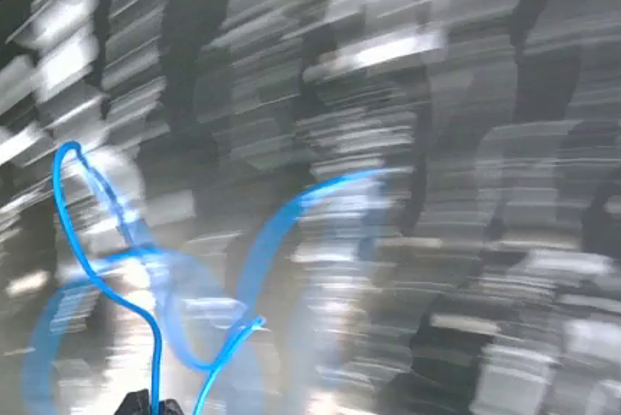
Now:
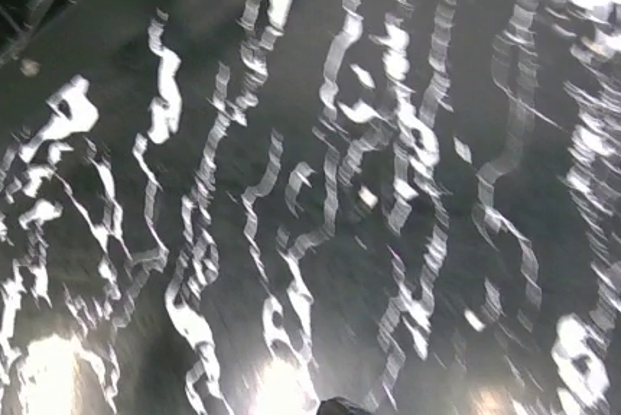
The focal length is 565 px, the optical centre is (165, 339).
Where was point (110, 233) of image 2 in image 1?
out of view
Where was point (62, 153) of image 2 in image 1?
out of view
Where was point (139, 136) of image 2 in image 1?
out of view
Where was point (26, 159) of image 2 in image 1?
out of view
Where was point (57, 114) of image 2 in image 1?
out of view
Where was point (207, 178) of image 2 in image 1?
out of view
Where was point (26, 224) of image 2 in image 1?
out of view
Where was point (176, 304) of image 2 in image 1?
out of view
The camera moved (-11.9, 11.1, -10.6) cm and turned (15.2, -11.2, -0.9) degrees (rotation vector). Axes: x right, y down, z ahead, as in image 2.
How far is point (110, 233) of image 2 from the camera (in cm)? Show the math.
Match in image 1: out of view, so can't triangulate
Estimated depth ≈ 31.2 cm
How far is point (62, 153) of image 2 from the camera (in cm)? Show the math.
Match in image 1: out of view, so can't triangulate
Estimated depth ≈ 31.3 cm
